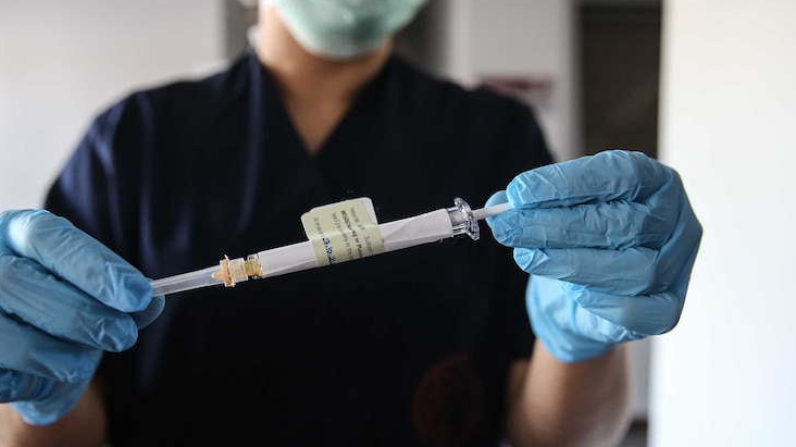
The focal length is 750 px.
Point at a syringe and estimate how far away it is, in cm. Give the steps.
Position in the image: (308, 253)
Opposite edges: (154, 289), (510, 208)
Span in the image = √((510 - 154)² + (289 - 208)²) = 365 px
Real span ≈ 16.0 cm
Depth = focal length × real span / span in the image = 750 × 16.0 / 365 = 32.9 cm
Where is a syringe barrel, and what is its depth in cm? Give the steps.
Position in the image: (388, 237)
Opposite edges: (260, 263), (451, 222)
Span in the image = √((451 - 260)² + (263 - 222)²) = 195 px
Real span ≈ 8.5 cm
Depth = focal length × real span / span in the image = 750 × 8.5 / 195 = 32.7 cm
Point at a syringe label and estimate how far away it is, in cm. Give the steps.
Position in the image: (343, 232)
Opposite edges: (306, 232), (377, 230)
Span in the image = √((377 - 306)² + (232 - 230)²) = 71 px
Real span ≈ 3.1 cm
Depth = focal length × real span / span in the image = 750 × 3.1 / 71 = 32.7 cm
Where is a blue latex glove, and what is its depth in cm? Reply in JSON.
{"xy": [29, 318], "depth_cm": 32.6}
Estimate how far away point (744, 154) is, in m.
0.330
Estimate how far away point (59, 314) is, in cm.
32.6
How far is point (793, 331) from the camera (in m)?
0.308
